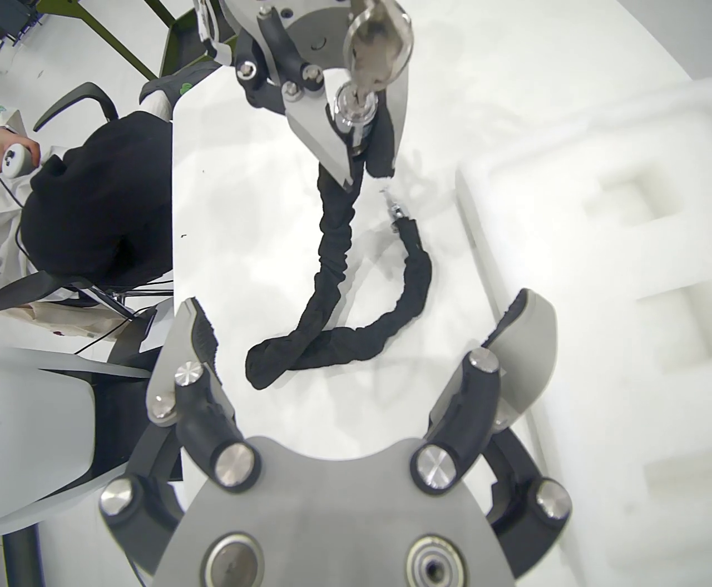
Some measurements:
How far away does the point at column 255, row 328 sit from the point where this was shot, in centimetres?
Estimated at 30.5 centimetres.
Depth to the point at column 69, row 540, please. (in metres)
Roughly 1.138 metres from the viewpoint.
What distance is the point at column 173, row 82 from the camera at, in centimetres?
Somewhere near 56.1 centimetres.
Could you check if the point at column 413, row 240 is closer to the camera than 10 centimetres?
nope
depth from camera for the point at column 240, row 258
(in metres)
It's roughly 0.332 metres from the lens.
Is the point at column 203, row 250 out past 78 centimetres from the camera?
nope
